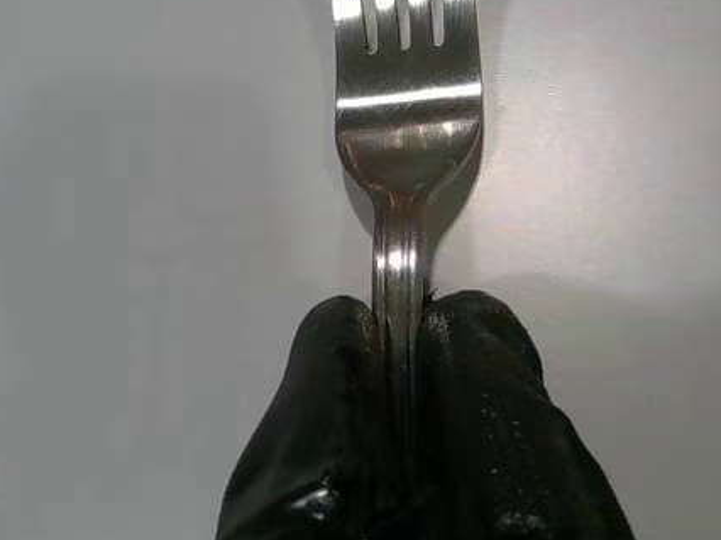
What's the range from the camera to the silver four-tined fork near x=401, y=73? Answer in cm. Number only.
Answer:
10.5
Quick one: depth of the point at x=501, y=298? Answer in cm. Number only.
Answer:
10.9
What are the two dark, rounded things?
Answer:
They are the gripper's fingers.
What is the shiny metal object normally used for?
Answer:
Eating food
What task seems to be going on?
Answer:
A gripper is grasping a fork by its handle.
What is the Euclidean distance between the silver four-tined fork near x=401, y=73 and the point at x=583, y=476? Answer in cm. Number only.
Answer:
6.5
